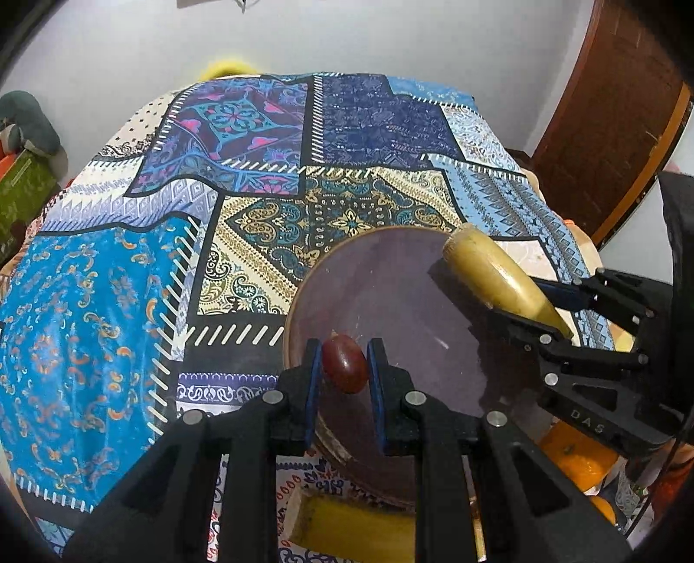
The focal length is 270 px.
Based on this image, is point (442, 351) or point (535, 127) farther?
point (535, 127)

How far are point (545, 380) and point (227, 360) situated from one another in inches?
6.61

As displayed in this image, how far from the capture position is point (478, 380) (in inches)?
6.02

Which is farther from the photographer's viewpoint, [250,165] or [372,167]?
[372,167]

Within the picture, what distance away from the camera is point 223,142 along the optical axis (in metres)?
0.243

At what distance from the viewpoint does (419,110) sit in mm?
343

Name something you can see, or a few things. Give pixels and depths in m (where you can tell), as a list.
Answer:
- wooden door (608, 113)
- dark red grape (344, 363): 0.108 m
- dark purple plate (390, 294): 0.178 m

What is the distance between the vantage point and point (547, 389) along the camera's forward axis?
85 millimetres

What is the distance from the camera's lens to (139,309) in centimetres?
14.3

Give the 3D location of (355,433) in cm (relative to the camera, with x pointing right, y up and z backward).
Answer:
(0.4, -7.7, -11.8)

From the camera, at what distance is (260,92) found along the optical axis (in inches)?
12.28

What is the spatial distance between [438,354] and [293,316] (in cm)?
9.5

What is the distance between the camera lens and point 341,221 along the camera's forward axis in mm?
225

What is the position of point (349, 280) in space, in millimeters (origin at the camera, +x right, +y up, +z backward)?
(1, -1, -172)

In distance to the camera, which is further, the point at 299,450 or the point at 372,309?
the point at 372,309

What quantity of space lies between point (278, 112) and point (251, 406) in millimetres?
358

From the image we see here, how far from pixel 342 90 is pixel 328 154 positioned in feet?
0.590

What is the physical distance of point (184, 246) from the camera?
0.168m
